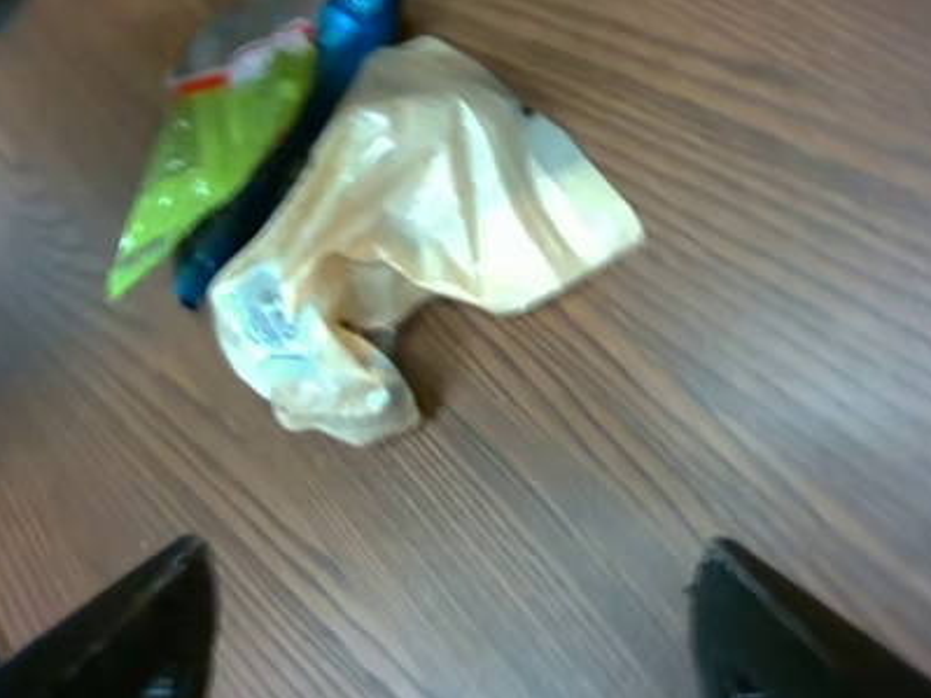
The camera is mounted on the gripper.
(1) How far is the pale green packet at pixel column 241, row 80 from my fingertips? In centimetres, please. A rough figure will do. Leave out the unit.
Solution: 30
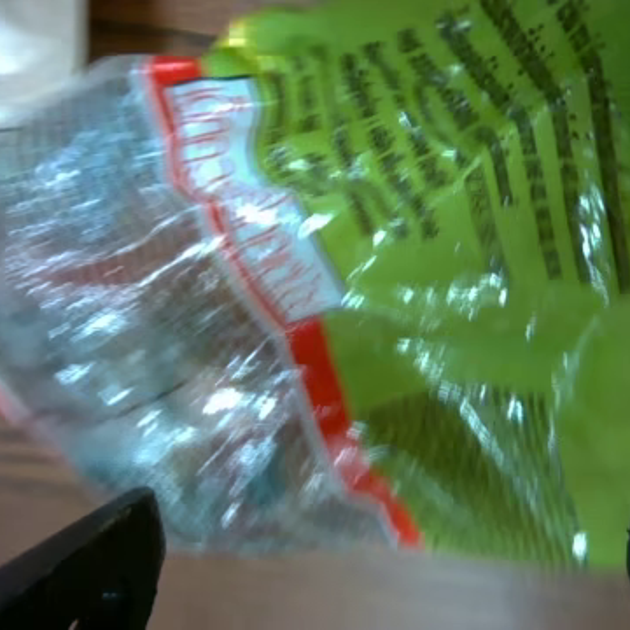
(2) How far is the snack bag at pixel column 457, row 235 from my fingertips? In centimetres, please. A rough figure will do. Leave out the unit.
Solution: 6
